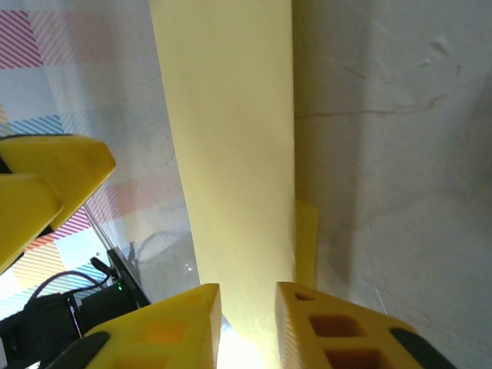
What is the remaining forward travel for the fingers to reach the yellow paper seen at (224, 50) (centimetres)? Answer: 4.5cm.
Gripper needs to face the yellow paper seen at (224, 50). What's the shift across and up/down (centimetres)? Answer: 0.8cm left, 6.9cm up.
